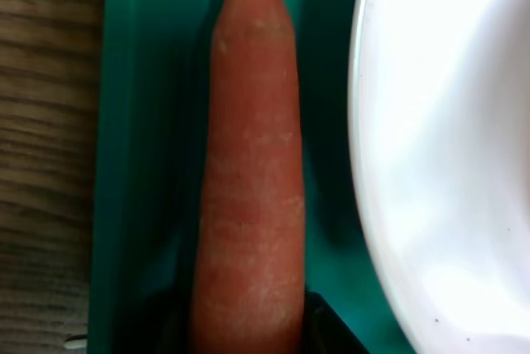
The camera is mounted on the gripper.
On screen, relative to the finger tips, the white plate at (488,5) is higher.
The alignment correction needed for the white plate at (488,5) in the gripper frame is 2.0 inches right and 2.5 inches up.
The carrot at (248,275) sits 1.1 inches from the gripper's fingertips.
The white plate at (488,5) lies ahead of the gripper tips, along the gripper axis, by 0.7 inches.
